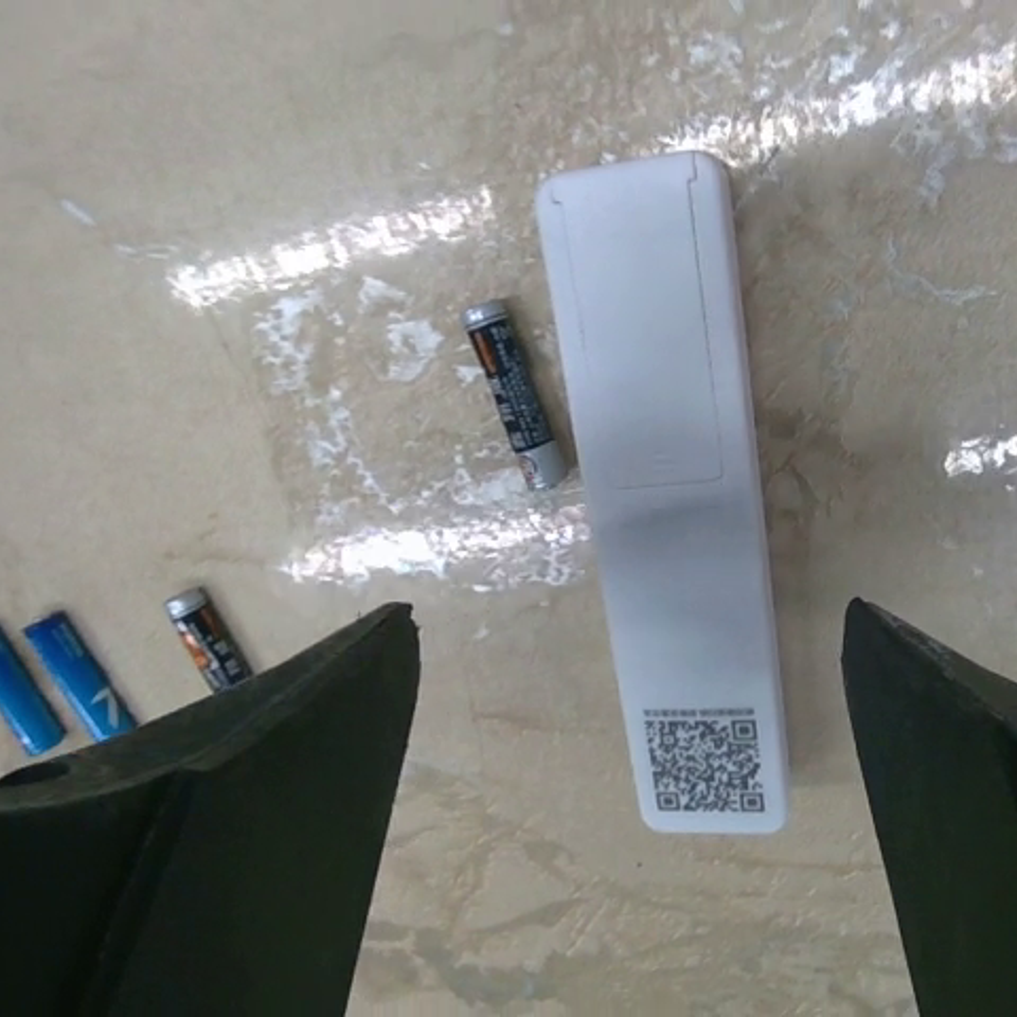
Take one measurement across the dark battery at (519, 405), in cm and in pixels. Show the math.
Physical span: about 4.2 cm
Edges: (481, 306), (550, 486)
Apparent span = sqrt((550 - 481)^2 + (486 - 306)^2) = 193 px
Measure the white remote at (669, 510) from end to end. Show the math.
Physical span: about 14.6 cm
Edges: (628, 161), (707, 830)
Apparent span = sqrt((707 - 628)^2 + (830 - 161)^2) = 674 px
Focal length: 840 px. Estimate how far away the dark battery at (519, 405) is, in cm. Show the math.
Distance from the camera = focal length * physical span / apparent span = 840 * 4.2 / 193 = 18.3 cm
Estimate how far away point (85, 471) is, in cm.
22.2
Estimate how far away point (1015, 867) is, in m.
0.082
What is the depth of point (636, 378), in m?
0.163
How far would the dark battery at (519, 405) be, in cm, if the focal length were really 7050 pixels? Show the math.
Distance from the camera = focal length * physical span / apparent span = 7050 * 4.2 / 193 = 153.4 cm
